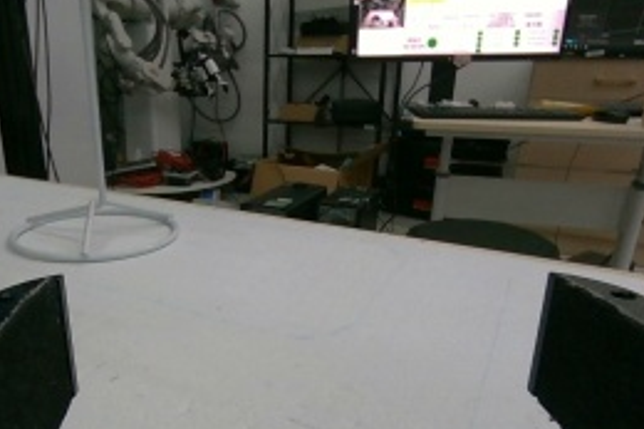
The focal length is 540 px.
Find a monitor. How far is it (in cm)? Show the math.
Pixel: (422, 21)
Edges: (355, 21), (563, 21)
Size in the image = 563 - 355 = 208 px
Physical size ≈ 58.1 cm
Distance from the camera = focal length * physical size / size in the image = 540 * 58.1 / 208 = 150.8 cm
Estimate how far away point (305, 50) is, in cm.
299.0
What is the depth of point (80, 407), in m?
0.228
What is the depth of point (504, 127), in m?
1.309
